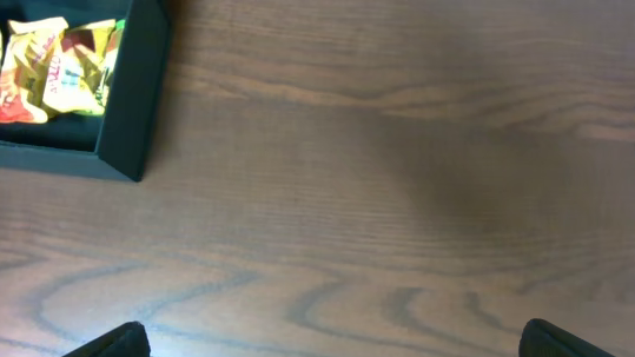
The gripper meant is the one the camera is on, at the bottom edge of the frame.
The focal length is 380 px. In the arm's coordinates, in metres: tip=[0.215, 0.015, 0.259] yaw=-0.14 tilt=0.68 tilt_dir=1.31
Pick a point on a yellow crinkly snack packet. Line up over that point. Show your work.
Yellow crinkly snack packet: pixel (34, 39)
Where the gripper would land: (302, 318)
Offset right in the picture ≈ -0.251 m
Offset up in the picture ≈ 0.246 m
Picture right, in the arm's axes = (cos(yaw), sin(yaw)) = (cos(-0.14), sin(-0.14)) = (0.990, -0.140)
Picture up, in the arm's axes = (-sin(yaw), cos(yaw)) = (0.140, 0.990)
Move = offset right × picture right + offset up × picture up = -0.251 × (0.990, -0.140) + 0.246 × (0.140, 0.990) = (-0.214, 0.279) m
Goal = tip + move = (0.215, 0.015) + (-0.214, 0.279) = (0.001, 0.294) m
Length of the move = √((-0.214)² + 0.279²) = 0.352 m
Lined up already (within 0.02 m)? 0.352 ≥ 0.02, so no
